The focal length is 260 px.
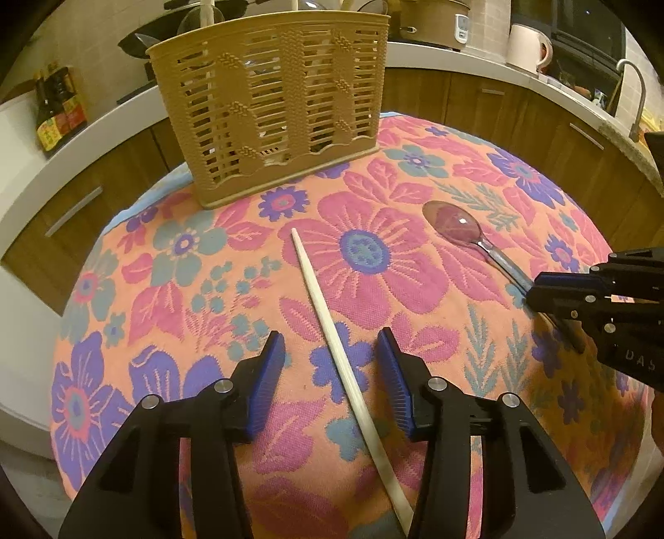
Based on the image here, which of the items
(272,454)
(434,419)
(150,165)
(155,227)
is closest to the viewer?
(434,419)

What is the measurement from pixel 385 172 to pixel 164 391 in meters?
0.238

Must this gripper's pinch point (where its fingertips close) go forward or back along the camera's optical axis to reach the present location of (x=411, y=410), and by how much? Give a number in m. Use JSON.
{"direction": "back", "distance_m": 0.063}

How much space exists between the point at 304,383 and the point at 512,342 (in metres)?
0.122

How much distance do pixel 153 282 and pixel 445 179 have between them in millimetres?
260

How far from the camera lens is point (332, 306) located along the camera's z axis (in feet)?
0.460

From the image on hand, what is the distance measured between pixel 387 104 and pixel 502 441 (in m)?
0.524

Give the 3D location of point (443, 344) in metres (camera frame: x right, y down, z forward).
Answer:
(0.060, 0.037, 0.124)

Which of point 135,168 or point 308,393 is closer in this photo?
point 308,393

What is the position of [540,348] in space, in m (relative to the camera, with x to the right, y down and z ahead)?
(0.132, 0.046, 0.116)

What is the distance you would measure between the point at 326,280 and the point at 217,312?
68mm

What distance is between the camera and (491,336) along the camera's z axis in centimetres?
12.4

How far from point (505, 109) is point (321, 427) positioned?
3.116 ft

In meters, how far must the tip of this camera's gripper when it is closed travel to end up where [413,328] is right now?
0.045

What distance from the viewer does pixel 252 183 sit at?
19.6 cm

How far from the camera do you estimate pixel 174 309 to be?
0.461 feet

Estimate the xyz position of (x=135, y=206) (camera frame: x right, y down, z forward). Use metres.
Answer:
(-0.213, -0.075, 0.209)

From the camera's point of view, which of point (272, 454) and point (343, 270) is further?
point (343, 270)

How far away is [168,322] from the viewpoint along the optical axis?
0.443 feet

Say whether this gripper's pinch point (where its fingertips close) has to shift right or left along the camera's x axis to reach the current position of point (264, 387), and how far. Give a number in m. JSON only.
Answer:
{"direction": "left", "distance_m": 0.025}

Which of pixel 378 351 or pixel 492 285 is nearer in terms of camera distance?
pixel 378 351

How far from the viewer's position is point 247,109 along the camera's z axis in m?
0.146

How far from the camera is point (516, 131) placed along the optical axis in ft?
2.131

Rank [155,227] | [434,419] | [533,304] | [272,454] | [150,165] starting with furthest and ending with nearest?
[150,165] > [155,227] > [533,304] > [272,454] > [434,419]

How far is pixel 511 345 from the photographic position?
119 mm

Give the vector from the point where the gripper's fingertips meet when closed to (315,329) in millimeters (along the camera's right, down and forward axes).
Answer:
(-8, -6, 2)

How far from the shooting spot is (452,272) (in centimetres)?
15.1
